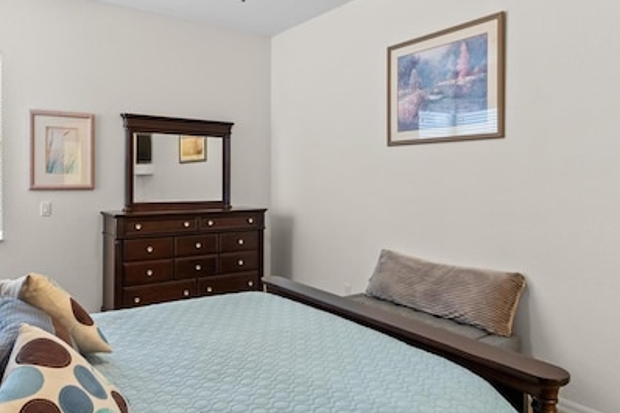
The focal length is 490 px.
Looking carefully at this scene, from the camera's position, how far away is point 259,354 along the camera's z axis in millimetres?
1697

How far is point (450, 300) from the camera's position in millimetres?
3073

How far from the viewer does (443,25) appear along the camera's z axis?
3.31 meters

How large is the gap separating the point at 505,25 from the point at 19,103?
11.3 ft

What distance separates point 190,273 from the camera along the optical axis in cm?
400

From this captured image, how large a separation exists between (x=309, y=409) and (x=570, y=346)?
80.8 inches

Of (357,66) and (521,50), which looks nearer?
(521,50)

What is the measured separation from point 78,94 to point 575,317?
147 inches

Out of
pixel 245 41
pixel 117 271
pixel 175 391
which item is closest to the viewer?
pixel 175 391

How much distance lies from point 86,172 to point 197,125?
1031 millimetres

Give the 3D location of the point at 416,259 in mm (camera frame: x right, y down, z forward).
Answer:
(721, 355, 3462)

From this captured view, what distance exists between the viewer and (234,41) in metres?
4.65

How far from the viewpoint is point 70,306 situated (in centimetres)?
164

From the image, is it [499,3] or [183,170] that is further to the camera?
[183,170]

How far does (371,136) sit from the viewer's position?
3881mm

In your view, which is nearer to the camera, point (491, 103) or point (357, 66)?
point (491, 103)

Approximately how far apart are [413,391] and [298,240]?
3.27m

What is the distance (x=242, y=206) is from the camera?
15.5 feet

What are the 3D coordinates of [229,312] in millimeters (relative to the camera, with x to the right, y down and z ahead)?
(-365, 472, 2209)

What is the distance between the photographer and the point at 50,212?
12.2 ft

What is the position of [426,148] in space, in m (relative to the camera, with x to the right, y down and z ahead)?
(0.80, -0.41, 3.46)

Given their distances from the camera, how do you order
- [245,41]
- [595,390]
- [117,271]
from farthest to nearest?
[245,41] > [117,271] > [595,390]

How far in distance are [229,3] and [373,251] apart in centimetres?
233
